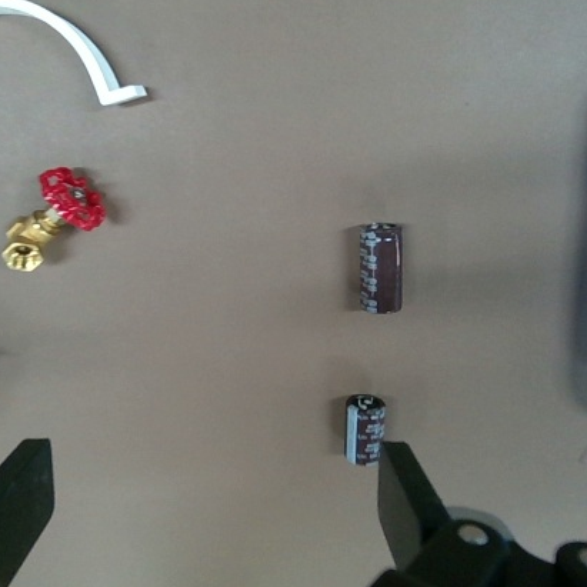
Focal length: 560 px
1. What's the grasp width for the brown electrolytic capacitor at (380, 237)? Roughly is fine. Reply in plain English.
About 28 mm.
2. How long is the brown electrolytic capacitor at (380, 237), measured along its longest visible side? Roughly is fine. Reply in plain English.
64 mm.
